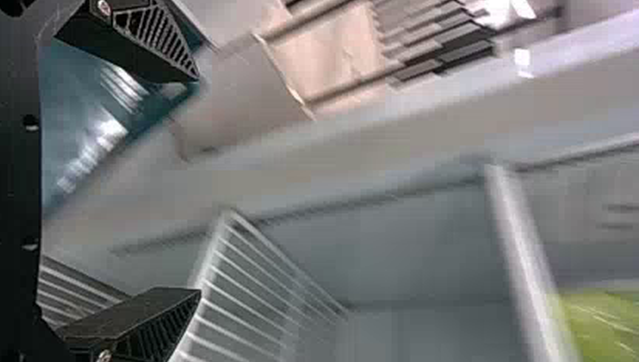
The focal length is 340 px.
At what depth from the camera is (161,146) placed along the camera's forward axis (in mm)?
1194

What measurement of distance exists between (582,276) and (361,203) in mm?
314

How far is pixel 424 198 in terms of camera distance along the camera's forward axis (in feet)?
1.134

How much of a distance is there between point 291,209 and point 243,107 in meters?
0.900

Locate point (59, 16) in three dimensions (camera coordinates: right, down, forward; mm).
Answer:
(-62, -39, 80)

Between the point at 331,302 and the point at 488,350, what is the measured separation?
24.5 cm

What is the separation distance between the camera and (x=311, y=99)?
1.249 m

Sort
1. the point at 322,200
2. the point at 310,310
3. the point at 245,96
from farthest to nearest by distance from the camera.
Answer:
the point at 245,96 → the point at 310,310 → the point at 322,200

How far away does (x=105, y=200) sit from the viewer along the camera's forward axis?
48.9 centimetres

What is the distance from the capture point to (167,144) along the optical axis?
1.226 meters

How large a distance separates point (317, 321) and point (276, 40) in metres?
0.910

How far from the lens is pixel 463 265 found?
0.437m

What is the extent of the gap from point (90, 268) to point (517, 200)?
684 mm

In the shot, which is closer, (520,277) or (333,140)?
(520,277)

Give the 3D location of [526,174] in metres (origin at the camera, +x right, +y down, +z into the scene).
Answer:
(0.188, -0.006, 0.302)

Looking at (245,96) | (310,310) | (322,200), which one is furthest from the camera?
(245,96)

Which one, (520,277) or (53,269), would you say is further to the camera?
(53,269)

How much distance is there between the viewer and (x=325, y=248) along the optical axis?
17.64 inches

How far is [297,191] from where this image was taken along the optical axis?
14.47 inches

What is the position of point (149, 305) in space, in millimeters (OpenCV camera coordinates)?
(-73, 53, 144)

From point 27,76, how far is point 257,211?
336mm

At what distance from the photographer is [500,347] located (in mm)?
481

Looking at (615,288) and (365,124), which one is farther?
(615,288)
